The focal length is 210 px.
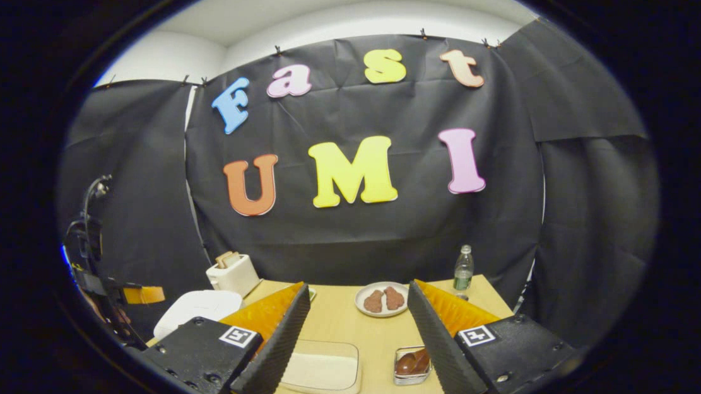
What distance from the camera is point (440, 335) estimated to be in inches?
2.55

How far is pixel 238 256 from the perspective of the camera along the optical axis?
74.3 cm

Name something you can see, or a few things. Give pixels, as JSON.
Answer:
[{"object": "cooker", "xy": [198, 306]}, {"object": "holder", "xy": [400, 374]}]

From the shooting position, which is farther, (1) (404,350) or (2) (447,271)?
(2) (447,271)

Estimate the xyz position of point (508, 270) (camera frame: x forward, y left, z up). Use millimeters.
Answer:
(715, -792, -408)

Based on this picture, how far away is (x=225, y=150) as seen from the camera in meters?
0.852

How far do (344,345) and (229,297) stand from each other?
0.354m

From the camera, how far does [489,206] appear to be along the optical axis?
2.388 feet

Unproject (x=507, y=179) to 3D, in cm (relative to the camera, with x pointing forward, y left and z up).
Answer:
(70.4, -70.4, 10.3)

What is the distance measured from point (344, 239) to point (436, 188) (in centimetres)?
45.4

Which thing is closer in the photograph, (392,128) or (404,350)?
(404,350)

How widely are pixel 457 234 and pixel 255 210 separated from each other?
91.2 centimetres

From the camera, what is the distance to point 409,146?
79.5 cm

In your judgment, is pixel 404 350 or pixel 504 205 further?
pixel 504 205

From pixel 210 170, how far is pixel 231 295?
709mm

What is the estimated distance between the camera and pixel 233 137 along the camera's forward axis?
0.857 metres

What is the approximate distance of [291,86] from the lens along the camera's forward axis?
2.711ft

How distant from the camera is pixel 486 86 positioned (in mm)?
693
